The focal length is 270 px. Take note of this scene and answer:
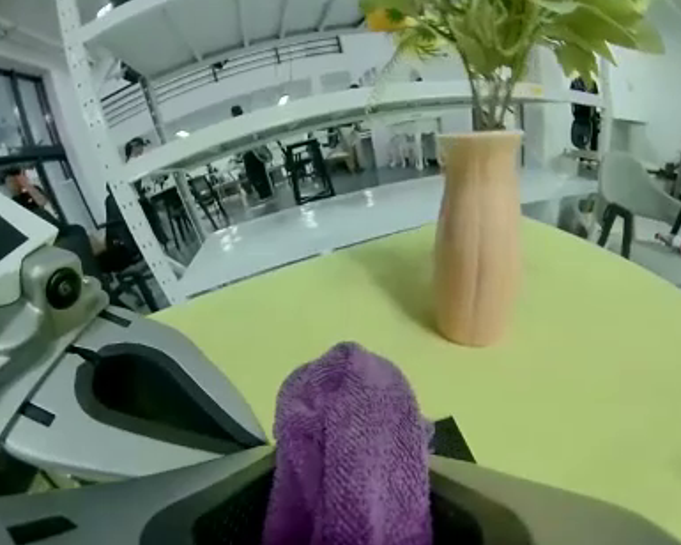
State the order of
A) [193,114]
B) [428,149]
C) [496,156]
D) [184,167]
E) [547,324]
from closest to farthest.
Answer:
[496,156], [547,324], [184,167], [428,149], [193,114]

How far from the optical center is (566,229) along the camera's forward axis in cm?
182.5

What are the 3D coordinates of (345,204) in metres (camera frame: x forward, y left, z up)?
(1.185, -0.023, 0.302)

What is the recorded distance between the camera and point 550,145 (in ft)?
4.49

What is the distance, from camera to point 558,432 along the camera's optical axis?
0.10m

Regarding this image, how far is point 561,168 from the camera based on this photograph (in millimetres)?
1436

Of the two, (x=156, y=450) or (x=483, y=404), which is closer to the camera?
(x=156, y=450)

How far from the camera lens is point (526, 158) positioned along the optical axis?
149.5 centimetres

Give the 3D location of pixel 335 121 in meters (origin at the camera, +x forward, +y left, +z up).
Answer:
(0.949, 0.019, 0.561)

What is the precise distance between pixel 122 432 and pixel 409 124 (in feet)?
15.02

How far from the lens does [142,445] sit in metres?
0.07

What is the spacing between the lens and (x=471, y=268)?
0.485 ft

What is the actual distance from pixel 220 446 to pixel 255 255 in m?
0.80

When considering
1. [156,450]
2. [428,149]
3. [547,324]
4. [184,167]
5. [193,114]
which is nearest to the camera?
[156,450]

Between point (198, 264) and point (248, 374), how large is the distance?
80.7cm

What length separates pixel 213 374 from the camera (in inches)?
4.78

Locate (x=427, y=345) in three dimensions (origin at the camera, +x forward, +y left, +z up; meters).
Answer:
(0.186, -0.064, -0.053)

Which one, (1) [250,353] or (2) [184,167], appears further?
(2) [184,167]

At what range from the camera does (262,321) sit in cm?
26.5

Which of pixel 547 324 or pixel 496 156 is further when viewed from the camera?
pixel 547 324

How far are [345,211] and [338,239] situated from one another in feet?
0.95

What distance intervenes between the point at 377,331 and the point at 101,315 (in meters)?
0.19

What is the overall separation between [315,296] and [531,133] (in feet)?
6.15
